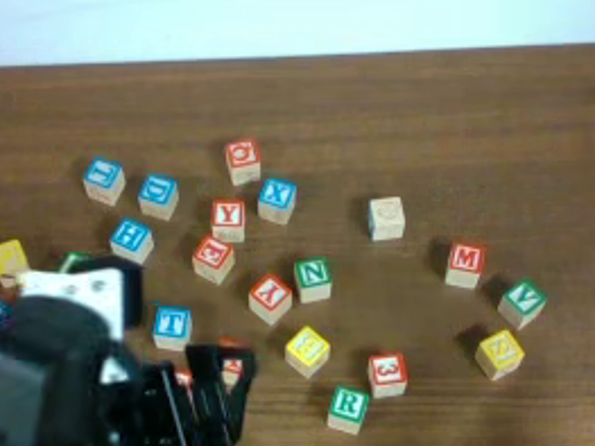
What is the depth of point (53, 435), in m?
0.52
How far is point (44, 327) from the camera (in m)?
0.51
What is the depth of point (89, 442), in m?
0.57
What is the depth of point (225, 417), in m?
0.61
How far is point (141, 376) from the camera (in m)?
0.60
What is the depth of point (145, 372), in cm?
60.2
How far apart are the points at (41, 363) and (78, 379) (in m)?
0.03
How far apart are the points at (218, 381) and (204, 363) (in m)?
0.01
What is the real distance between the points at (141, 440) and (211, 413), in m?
0.04
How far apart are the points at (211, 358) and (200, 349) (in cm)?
0.9
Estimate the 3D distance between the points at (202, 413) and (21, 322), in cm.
14.9
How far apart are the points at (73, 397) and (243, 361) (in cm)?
18.2
